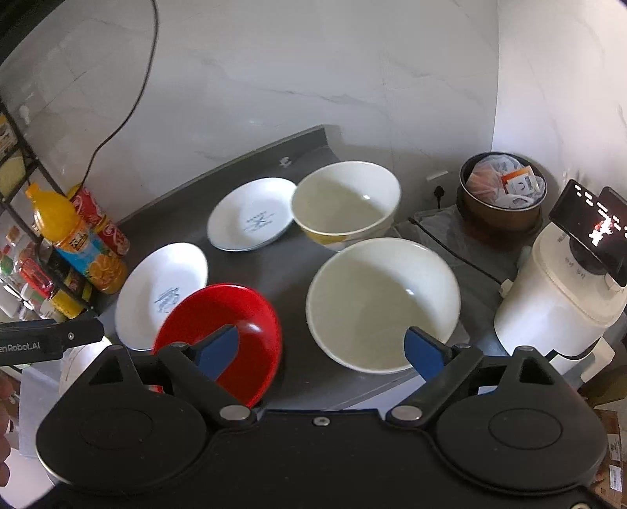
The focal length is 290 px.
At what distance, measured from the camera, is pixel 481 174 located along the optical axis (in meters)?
0.64

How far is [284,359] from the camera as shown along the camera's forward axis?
0.34 metres

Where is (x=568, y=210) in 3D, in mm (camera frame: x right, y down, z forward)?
(348, -69, 297)

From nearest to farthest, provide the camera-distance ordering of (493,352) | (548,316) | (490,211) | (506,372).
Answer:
(506,372)
(548,316)
(493,352)
(490,211)

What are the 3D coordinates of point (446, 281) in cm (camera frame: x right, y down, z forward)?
(12.7, 2.2, 28.1)

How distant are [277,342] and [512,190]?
2.037 feet

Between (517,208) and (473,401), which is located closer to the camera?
(473,401)

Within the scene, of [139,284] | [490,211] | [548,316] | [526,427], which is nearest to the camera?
[526,427]

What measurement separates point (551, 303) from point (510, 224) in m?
0.30

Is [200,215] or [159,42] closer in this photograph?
[159,42]

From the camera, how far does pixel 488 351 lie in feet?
1.69

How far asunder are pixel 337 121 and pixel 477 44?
1.488 ft

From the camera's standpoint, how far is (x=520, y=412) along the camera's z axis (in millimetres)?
48

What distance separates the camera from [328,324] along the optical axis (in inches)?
11.93

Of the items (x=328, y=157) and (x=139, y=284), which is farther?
(x=328, y=157)

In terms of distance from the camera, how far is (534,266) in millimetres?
353

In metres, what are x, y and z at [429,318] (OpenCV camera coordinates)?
(0.118, 0.065, 0.303)

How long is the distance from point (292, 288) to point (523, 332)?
0.41m

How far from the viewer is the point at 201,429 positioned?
0.157 ft

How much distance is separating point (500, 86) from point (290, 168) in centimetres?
66.9

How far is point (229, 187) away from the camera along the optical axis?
610 millimetres

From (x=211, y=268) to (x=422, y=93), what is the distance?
0.62 meters

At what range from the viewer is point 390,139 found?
0.68 metres
